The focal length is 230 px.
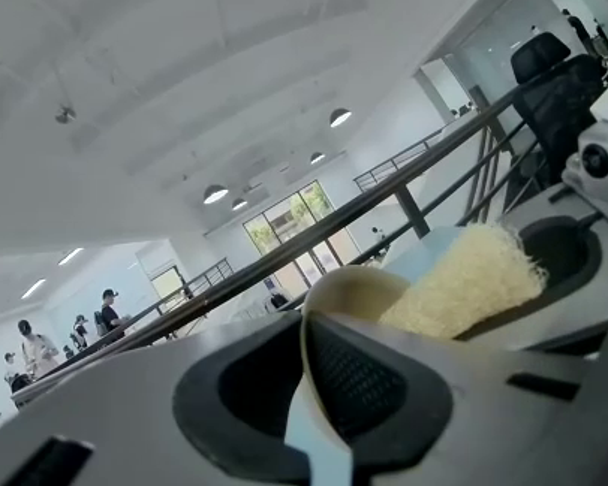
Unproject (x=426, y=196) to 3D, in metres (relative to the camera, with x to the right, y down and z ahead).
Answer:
(1.654, -0.586, 2.806)

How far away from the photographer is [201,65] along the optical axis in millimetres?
2652

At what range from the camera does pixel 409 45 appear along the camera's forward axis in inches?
121.66

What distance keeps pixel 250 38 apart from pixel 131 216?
396.5cm

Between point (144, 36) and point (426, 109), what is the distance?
206.33 inches

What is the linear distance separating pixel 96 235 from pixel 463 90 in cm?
777.4

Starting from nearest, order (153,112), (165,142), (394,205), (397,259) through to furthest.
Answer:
(397,259) → (153,112) → (165,142) → (394,205)

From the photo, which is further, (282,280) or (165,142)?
(282,280)

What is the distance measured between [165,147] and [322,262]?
6.48 m

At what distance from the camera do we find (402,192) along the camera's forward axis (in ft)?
3.23

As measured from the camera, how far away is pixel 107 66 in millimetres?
1708

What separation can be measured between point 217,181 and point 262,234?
220.6 centimetres

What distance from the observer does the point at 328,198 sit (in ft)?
23.98

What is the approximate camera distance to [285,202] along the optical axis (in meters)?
7.23

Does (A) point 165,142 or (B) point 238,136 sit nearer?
(A) point 165,142

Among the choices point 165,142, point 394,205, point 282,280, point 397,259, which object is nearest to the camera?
point 397,259

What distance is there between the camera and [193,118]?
3743 millimetres

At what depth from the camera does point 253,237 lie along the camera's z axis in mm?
7389

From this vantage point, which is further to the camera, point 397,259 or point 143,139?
point 143,139

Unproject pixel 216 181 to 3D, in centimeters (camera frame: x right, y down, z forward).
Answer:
(-268.3, -181.9, 645.2)

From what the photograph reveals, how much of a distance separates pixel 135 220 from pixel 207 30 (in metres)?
3.72

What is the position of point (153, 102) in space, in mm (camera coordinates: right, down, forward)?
(-2463, -2187, 2797)

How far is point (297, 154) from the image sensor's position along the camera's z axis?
272.37 inches
